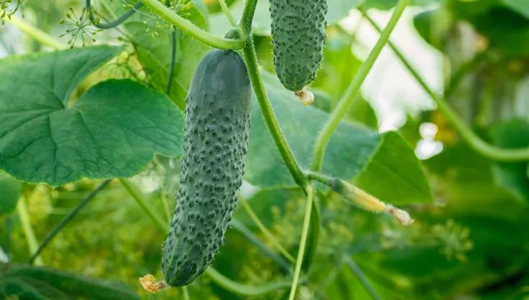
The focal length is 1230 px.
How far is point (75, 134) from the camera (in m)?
0.719
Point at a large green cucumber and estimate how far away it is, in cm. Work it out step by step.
Pixel: (209, 163)
Endpoints: (185, 284), (231, 52)
Apparent span = √((231 - 185)² + (284 - 52)²) = 237 px
Real span ≈ 11.7 cm
Distance = focal length · real span / apparent span = 1230 · 11.7 / 237 = 60.7 cm
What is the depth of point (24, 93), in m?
0.771
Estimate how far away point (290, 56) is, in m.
0.592
